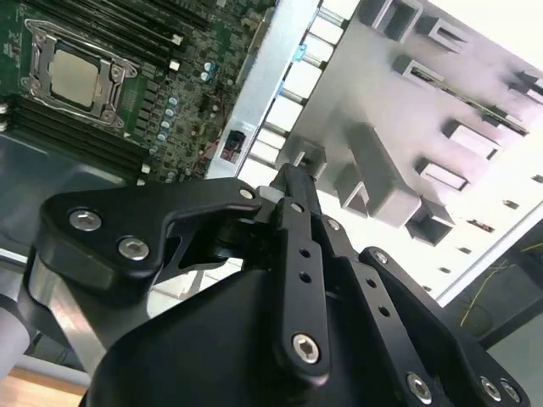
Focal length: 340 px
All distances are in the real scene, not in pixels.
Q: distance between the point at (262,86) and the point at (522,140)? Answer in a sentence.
The actual distance between the point at (262,86) and the point at (522,140) is close to 33.1 cm.

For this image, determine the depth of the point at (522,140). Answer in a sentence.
The distance between the lens and the point at (522,140) is 35.7 cm.

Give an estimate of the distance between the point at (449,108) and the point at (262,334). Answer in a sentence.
Measured in 3D, the distance from the point at (449,108) to the point at (262,334) is 34.1 cm.

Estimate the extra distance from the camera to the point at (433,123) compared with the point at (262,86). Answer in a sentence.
The point at (433,123) is farther from the camera than the point at (262,86) by 17.0 cm.

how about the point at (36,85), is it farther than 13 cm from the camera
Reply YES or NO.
YES

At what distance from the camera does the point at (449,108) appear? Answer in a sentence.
Looking through the camera, the point at (449,108) is about 33.4 cm away.

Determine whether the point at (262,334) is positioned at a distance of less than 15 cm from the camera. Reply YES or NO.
YES

